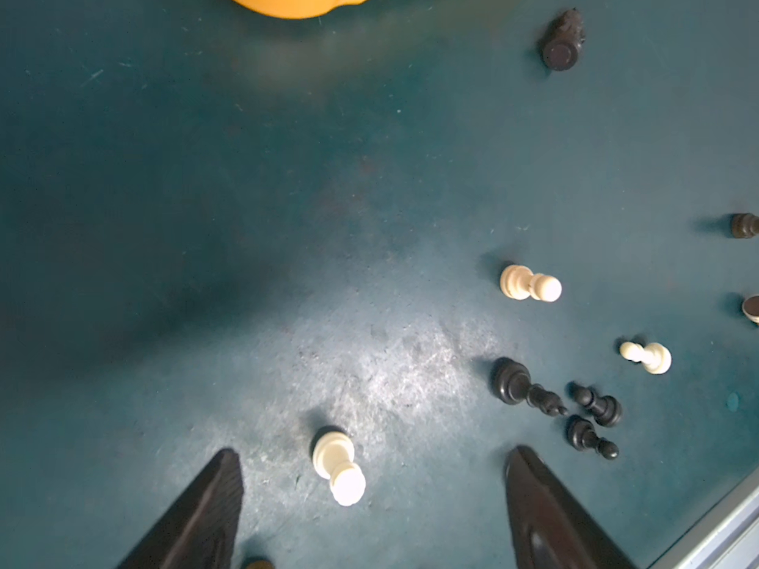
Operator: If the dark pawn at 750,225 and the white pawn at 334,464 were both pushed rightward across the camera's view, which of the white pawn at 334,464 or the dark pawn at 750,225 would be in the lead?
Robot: the dark pawn
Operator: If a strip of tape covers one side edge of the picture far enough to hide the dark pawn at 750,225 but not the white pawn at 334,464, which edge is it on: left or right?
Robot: right
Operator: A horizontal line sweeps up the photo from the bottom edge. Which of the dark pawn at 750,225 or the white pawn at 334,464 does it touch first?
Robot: the white pawn
